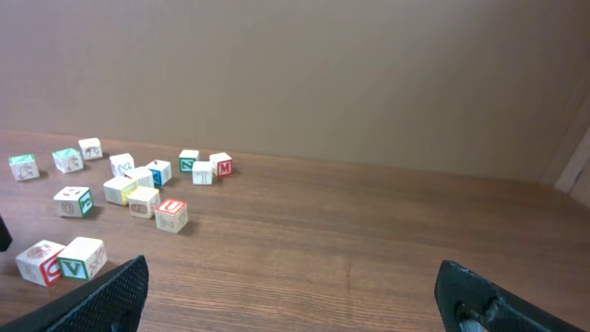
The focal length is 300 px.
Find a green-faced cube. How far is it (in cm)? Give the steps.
Pixel: (75, 202)
Endpoints: (73, 186), (73, 217)
Span in pixels = 217 - 186 = 31 px
Real span ≈ 4.1 cm
Distance = focal length * real span / span in pixels = 300 * 4.1 / 31 = 39.7 cm
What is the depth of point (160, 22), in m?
0.535
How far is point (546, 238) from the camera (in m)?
0.453
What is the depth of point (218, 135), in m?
0.628
